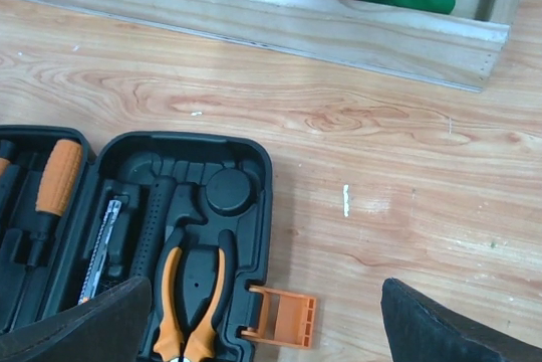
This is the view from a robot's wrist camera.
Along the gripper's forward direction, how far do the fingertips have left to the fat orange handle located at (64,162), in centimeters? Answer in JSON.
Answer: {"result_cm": 16.3}
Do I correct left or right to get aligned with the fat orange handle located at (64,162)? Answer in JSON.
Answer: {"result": "left"}
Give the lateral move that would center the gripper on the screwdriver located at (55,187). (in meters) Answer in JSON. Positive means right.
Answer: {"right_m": -0.170}
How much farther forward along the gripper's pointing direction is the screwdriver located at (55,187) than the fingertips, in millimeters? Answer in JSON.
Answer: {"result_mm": 144}
